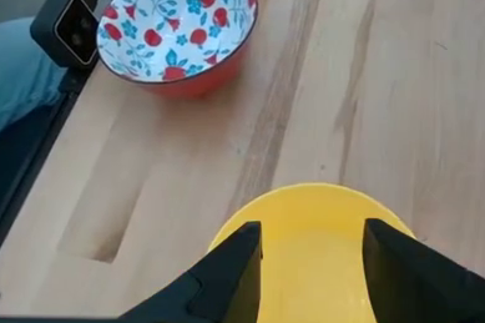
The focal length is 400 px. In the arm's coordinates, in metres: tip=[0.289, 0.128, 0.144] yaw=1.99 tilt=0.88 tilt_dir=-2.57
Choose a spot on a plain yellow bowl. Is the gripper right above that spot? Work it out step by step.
Plain yellow bowl: pixel (306, 277)
Going straight down, the gripper lands at: (334, 317)
Error right in the image: about -0.015 m
Error up in the image: about 0.023 m
Image right, in the arm's axes = (cos(yaw), sin(yaw)) = (cos(1.99), sin(1.99)) = (-0.407, 0.913)
Image up, in the arm's axes = (-sin(yaw), cos(yaw)) = (-0.913, -0.407)
Move = error right * image right + error up * image up = -0.015 * (-0.407, 0.913) + 0.023 * (-0.913, -0.407) = (-0.015, -0.023) m
New position = tip + move = (0.289, 0.128) + (-0.015, -0.023) = (0.274, 0.105) m
Distance to move = sqrt((-0.015)^2 + (-0.023)^2) = 0.027 m
Lined up (within 0.02 m)? 0.027 >= 0.02, so no
